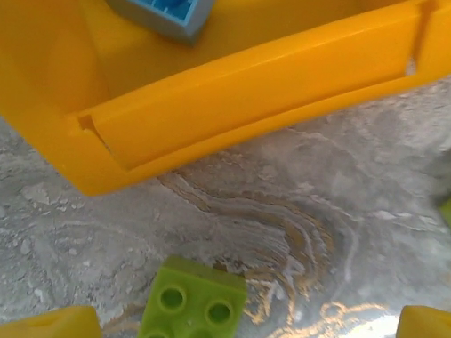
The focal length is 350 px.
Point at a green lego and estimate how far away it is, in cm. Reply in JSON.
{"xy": [196, 302], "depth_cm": 11.7}
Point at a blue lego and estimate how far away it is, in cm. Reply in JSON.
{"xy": [173, 7], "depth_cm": 10.9}
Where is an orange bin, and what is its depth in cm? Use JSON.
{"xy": [120, 104], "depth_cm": 8.9}
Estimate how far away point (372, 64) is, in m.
0.097
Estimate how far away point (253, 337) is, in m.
0.138
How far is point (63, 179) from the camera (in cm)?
13.3
